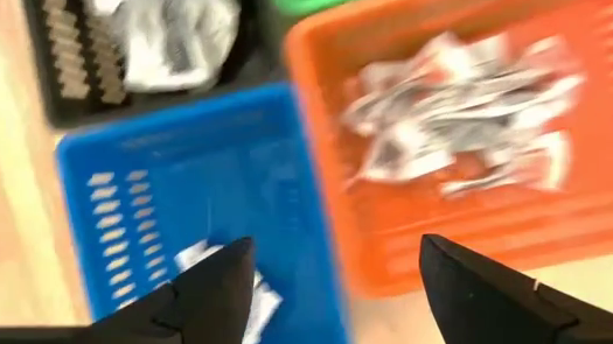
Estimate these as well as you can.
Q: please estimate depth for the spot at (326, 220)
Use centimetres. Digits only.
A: 15.0
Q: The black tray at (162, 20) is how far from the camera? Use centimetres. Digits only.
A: 18.5
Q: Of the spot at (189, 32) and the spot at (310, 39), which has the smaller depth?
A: spot at (310, 39)
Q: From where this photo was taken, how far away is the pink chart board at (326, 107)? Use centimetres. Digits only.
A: Not visible
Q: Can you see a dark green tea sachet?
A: No
